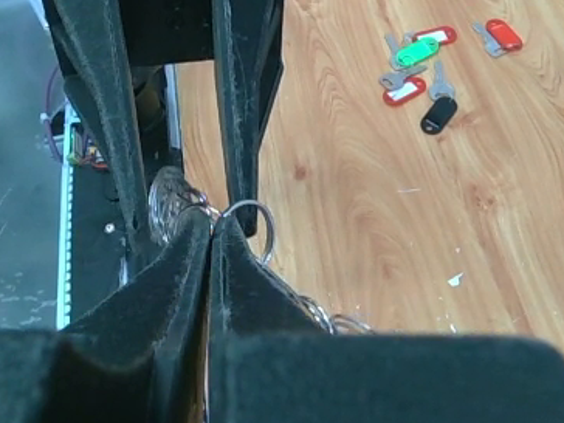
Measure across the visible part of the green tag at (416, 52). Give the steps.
Actual span: about 4.9 cm
Edges: (399, 61), (438, 42)
Span in the image = sqrt((438 - 399)^2 + (61 - 42)^2) = 43 px
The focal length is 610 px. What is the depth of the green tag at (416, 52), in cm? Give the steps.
Depth = focal length * actual span / span in the image = 610 * 4.9 / 43 = 69.5 cm
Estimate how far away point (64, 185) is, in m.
0.632
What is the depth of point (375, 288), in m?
0.524
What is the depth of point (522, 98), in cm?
60.3
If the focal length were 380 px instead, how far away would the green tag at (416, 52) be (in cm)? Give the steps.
Depth = focal length * actual span / span in the image = 380 * 4.9 / 43 = 43.3 cm
